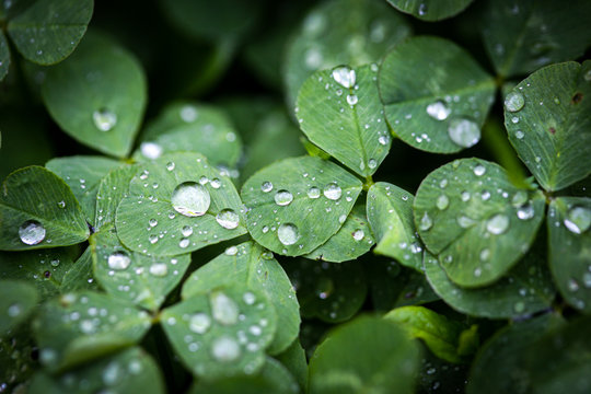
Input: I need the width of the green leaf @ (178, 207).
Output: 0.5 inches
